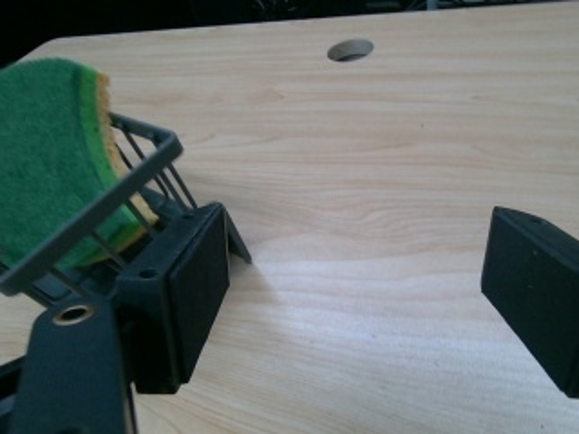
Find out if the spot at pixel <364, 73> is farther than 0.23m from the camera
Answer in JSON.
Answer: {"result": true}
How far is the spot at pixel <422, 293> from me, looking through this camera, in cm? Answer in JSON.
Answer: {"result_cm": 21.1}
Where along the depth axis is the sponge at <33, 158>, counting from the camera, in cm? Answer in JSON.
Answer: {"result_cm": 19.6}
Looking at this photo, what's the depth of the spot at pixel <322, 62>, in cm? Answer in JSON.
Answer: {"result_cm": 40.8}
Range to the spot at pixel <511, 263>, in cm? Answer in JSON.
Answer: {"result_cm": 8.5}
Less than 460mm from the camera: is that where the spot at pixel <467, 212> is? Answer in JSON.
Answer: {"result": true}
